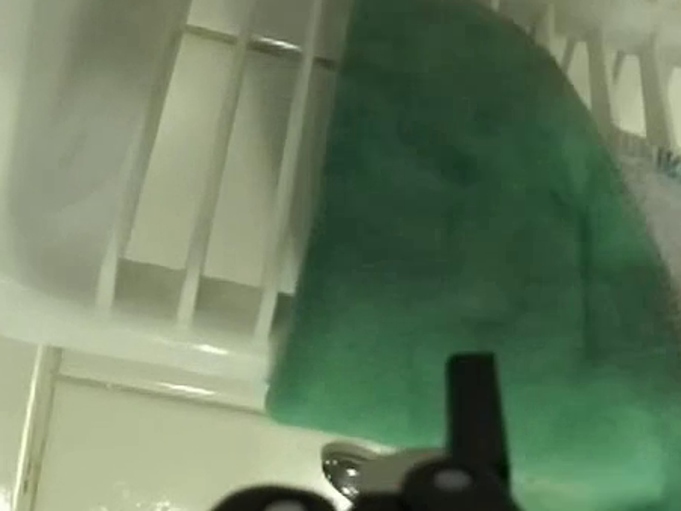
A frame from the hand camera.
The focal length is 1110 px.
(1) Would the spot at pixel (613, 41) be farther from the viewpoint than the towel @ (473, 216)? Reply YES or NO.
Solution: YES.
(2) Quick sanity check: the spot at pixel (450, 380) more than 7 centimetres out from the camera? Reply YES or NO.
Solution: YES.
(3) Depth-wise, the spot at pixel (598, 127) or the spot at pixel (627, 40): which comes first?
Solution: The spot at pixel (598, 127).
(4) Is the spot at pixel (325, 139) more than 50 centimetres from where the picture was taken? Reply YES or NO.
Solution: NO.
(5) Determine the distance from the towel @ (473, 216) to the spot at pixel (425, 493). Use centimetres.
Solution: 10.1 centimetres.
